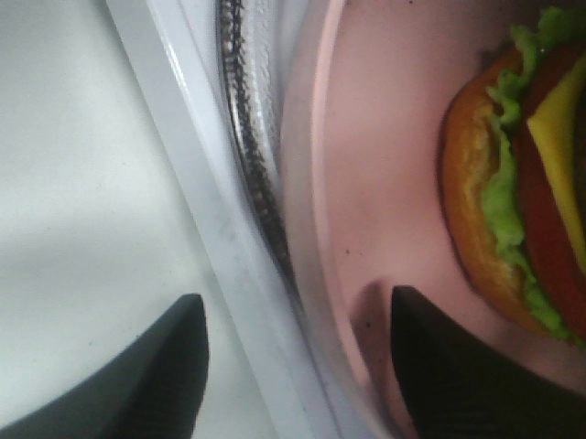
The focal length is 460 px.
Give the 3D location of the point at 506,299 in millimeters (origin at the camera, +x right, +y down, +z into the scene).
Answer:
(65, 30, 142)

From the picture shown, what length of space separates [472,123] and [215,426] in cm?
13.0

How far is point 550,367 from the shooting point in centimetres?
16.2

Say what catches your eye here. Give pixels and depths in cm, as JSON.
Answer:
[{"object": "burger", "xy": [522, 183], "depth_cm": 12.8}, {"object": "plate", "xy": [385, 165], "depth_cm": 13.8}]

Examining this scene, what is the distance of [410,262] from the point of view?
142 millimetres

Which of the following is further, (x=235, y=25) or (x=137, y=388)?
(x=235, y=25)

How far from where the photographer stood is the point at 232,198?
120mm

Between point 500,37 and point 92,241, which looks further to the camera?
point 500,37

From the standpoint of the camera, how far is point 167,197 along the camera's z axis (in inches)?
5.88

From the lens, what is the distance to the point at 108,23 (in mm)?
140

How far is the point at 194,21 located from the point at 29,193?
0.215ft

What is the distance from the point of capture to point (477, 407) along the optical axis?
0.242ft

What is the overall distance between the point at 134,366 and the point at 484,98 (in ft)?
0.39

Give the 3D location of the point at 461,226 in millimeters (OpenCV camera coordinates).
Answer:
(52, 7, 144)

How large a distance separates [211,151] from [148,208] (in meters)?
0.04

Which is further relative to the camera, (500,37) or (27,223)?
(500,37)

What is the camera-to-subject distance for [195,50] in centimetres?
11.7

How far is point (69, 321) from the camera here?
13.3 cm
